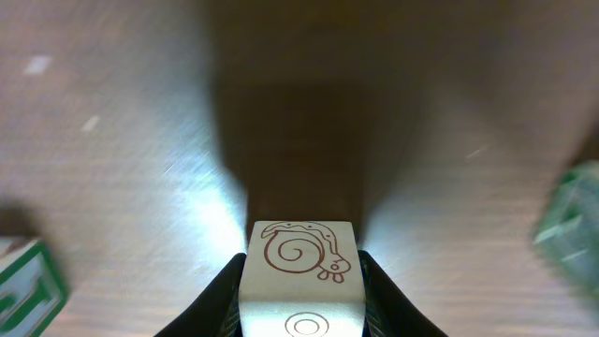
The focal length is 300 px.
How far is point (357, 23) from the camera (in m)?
0.07
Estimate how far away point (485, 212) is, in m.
0.09
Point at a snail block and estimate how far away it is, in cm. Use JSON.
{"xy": [302, 298], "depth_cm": 6.9}
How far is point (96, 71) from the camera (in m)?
0.08
